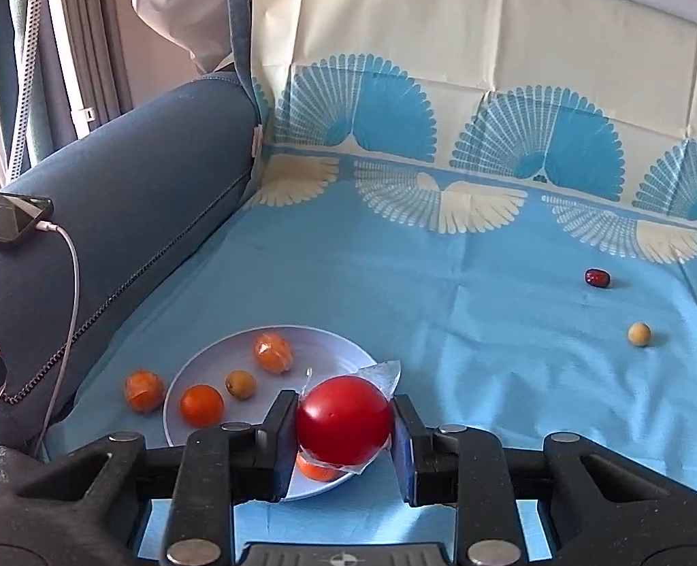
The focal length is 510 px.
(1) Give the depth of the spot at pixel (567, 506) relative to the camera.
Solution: The spot at pixel (567, 506) has a depth from the camera of 7.0 centimetres.
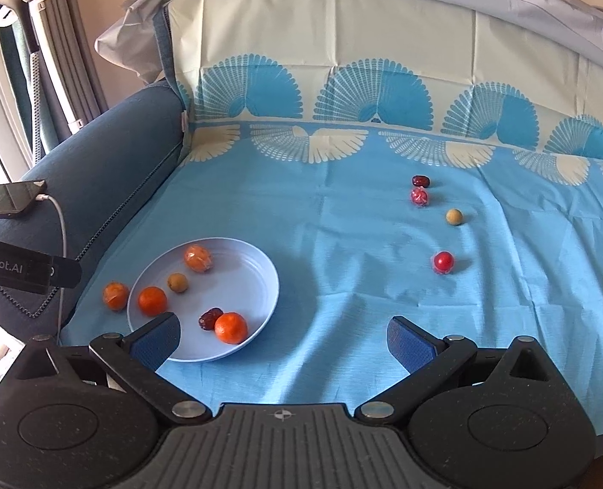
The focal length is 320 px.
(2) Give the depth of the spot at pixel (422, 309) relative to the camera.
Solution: The spot at pixel (422, 309) has a depth from the camera of 36.1 centimetres.
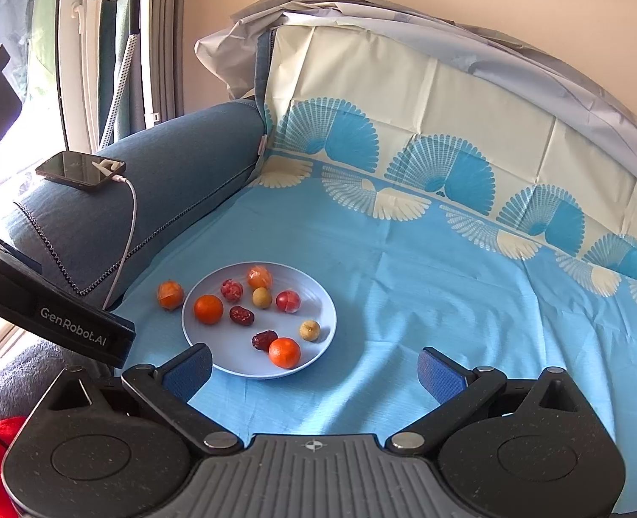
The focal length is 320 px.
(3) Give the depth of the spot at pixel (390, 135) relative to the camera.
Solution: The spot at pixel (390, 135) has a depth from the camera of 69.2 centimetres.
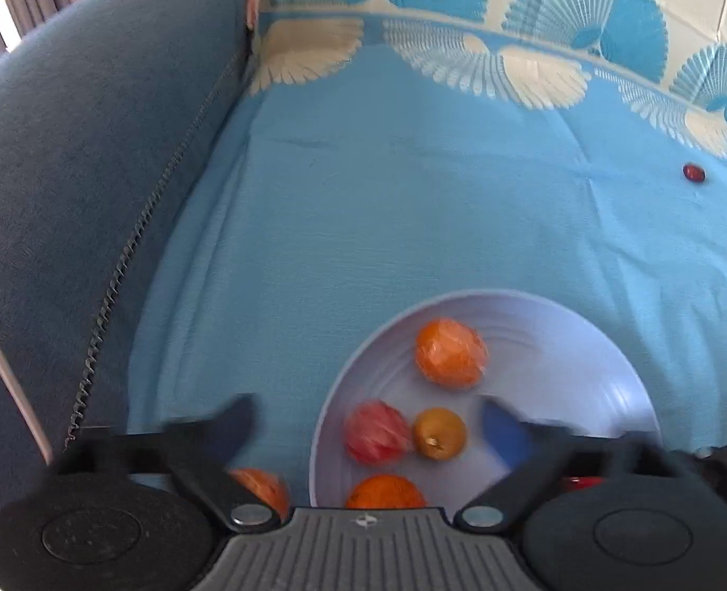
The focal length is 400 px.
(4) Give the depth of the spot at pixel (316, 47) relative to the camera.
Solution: The spot at pixel (316, 47) has a depth from the camera of 40.5 centimetres.
